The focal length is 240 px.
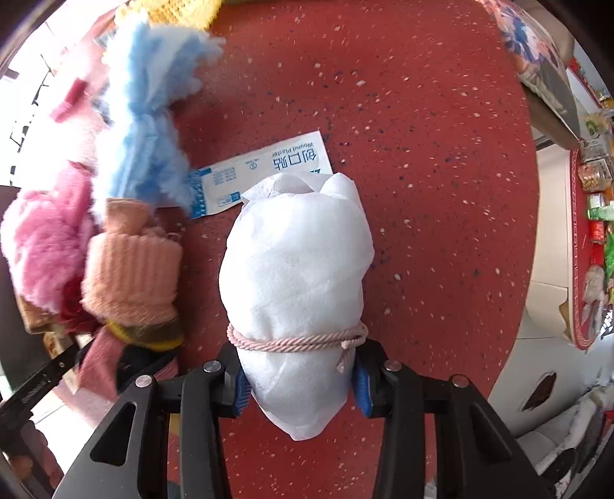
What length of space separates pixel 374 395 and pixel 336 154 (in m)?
0.12

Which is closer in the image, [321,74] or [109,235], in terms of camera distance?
[109,235]

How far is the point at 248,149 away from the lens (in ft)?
0.41

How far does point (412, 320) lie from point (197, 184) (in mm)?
149

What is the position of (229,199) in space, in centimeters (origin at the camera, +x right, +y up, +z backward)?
(-4.0, 3.5, -12.5)

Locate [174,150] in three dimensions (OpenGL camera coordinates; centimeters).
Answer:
(-5.8, 5.1, -8.8)

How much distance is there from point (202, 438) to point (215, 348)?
94mm

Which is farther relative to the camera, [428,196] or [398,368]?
[428,196]

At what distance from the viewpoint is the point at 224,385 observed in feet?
0.24

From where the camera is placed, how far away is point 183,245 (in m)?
0.13

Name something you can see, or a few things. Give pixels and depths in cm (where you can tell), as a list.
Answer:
- pale pink cord (294, 345)
- white-and-blue wound plaster packet (261, 169): 12.3 cm

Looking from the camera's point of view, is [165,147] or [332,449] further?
[332,449]

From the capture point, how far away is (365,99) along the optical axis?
0.383 feet

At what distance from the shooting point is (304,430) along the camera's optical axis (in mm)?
85

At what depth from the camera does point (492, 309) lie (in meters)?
0.12

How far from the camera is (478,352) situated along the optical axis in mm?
125

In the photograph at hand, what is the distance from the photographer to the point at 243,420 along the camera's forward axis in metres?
0.14

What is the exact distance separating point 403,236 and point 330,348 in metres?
0.08
